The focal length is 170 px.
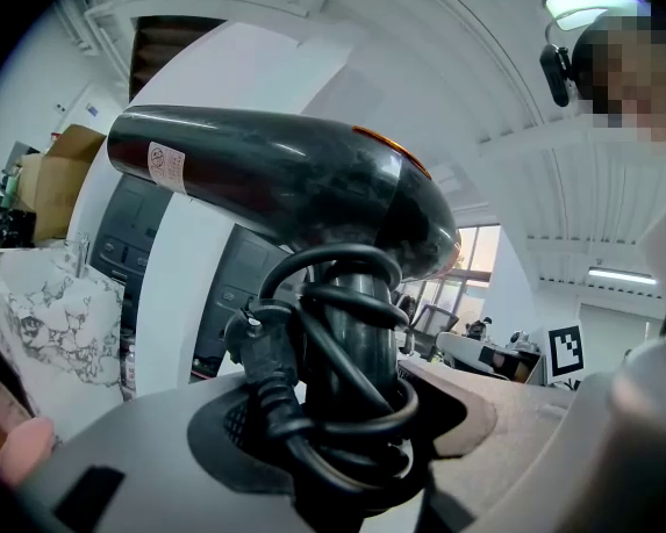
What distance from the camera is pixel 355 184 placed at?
0.272 ft

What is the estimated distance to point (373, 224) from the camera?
0.091m

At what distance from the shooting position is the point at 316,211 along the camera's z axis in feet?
0.299

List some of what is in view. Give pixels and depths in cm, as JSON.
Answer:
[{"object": "handle", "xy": [372, 350], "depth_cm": 7.3}]

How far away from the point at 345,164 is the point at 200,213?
0.720 metres

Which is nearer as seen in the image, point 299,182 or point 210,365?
point 299,182

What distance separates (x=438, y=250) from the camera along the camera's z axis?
100mm

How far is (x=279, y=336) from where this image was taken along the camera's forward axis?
2.99 inches

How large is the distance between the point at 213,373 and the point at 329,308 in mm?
1167

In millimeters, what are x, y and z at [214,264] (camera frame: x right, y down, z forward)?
(-575, -15, 773)

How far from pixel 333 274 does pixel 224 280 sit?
0.978m

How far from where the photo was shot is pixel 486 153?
49.19 inches

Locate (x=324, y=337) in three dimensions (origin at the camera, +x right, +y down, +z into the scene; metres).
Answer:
(-0.004, 0.030, 0.072)

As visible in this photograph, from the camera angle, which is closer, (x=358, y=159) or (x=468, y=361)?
(x=358, y=159)

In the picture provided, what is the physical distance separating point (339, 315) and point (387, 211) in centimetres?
5.9

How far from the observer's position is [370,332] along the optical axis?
0.076 meters

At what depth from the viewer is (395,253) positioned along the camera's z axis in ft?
0.316

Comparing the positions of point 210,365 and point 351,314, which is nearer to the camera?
point 351,314
